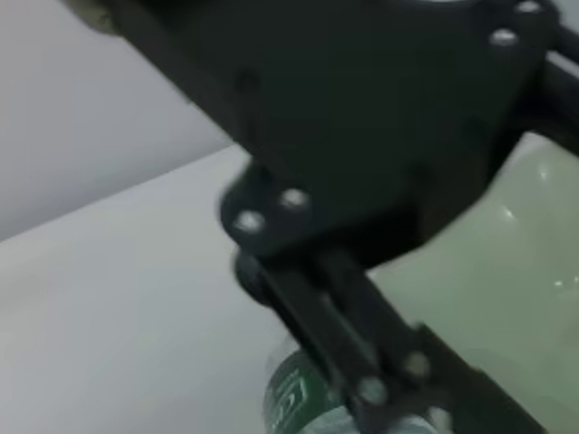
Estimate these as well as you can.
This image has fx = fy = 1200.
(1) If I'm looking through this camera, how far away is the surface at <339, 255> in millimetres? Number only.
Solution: 248
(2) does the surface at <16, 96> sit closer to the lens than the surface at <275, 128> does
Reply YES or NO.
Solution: NO
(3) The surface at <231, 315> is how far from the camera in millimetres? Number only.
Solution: 636
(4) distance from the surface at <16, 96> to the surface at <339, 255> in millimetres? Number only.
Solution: 647
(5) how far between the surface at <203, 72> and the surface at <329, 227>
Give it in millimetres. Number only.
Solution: 49
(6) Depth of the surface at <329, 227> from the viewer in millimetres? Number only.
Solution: 246
